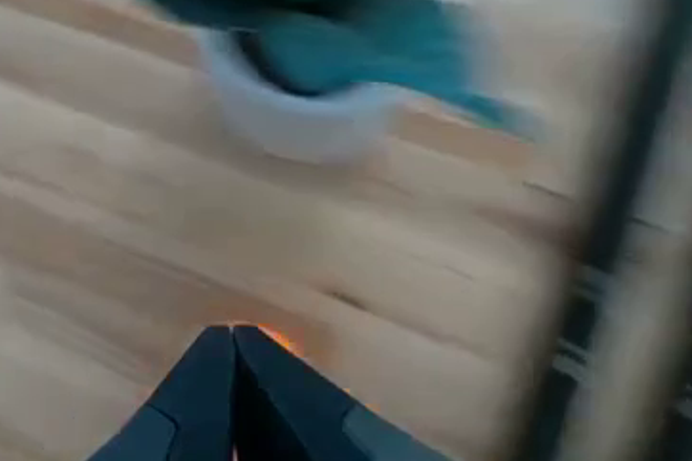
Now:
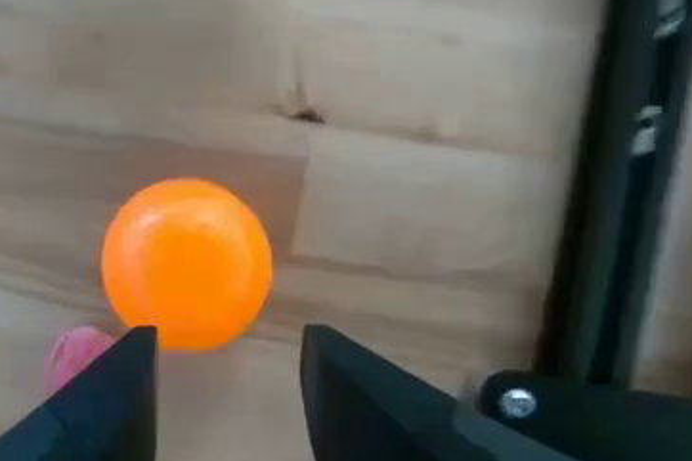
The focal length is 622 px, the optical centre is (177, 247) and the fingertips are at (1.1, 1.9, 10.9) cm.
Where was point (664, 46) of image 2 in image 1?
[578, 302]
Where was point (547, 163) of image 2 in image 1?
[512, 370]
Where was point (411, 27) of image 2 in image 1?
[427, 257]
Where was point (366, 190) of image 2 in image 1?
[378, 357]
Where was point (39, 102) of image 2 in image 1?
[165, 247]
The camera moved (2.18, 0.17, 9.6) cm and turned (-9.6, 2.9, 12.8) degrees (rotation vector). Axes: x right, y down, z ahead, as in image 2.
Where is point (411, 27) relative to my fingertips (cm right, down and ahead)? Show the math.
In image 1: (427, 257)
Lens distortion: small
Without the rotation = (427, 257) rotated by (9.6, -2.9, -12.8) degrees = (380, 101)
Parallax in y = 101 - 27 = 74 px
Pixels from centre = 101 - 247 = -146 px
Depth = (focal length * move down - pixels from centre * move ahead) / parallax = (622 * 0.17 - (-146) * 9.6) / 74 = (105.74 - (-1401.6)) / 74 = 1507.34 / 74 = 20.4 cm
Right of the camera = (x - centre x) * depth / focal length = (411 - 177) * 20.4 / 622 = 7.7 cm
Down from the camera = (y - centre y) * depth / focal length = (27 - 247) * 20.4 / 622 = -7.2 cm
Offset = (right, down, depth) - fingertips = (7.7, -7.2, 20.4) - (1.1, 1.9, 10.9) = (6.6, -9.1, 9.5) cm
Between the fingers? no
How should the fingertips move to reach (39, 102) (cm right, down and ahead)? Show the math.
In image 1: (165, 247)
Lens distortion: small
Without the rotation = (165, 247) rotated by (9.6, -2.9, -12.8) degrees = (122, 149)
Parallax in x = 122 - 39 = 83 px
Pixels from centre = 122 - 177 = -55 px
Depth = (focal length * move right - pixels from centre * move ahead) / parallax = (622 * 2.18 - (-55) * 9.6) / 83 = (1355.96 - (-528)) / 83 = 1883.96 / 83 = 22.7 cm
Right of the camera = (x - centre x) * depth / focal length = (39 - 177) * 22.7 / 622 = -5.0 cm
Down from the camera = (y - centre y) * depth / focal length = (102 - 247) * 22.7 / 622 = -5.3 cm
Offset = (right, down, depth) - fingertips = (-5.0, -5.3, 22.7) - (1.1, 1.9, 10.9) = (-6.1, -7.2, 11.8) cm
Between the fingers? no
